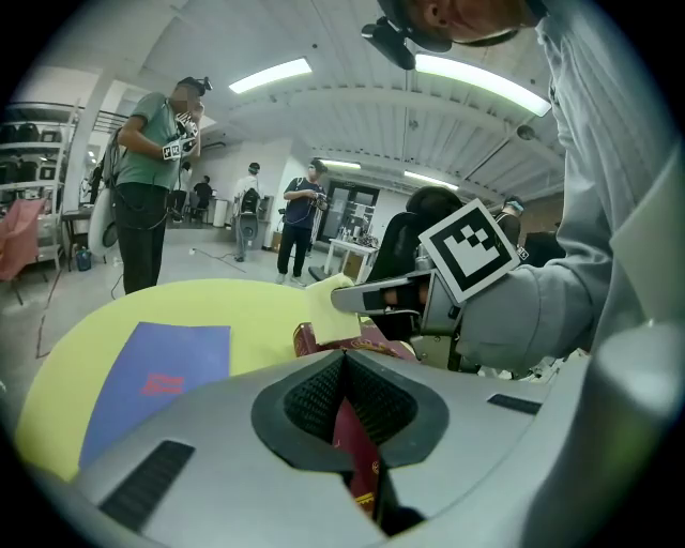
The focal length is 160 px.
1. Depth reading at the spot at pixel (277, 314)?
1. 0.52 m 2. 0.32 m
2
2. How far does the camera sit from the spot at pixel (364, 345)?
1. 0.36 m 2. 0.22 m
2
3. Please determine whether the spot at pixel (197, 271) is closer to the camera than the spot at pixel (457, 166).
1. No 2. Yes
2
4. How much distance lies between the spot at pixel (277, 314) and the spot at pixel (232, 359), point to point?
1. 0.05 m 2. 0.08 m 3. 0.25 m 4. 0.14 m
4
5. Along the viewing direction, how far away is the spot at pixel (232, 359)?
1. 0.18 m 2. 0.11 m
1
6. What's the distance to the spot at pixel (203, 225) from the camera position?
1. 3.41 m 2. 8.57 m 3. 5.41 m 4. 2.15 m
1
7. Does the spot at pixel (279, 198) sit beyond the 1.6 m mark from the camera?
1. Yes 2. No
1
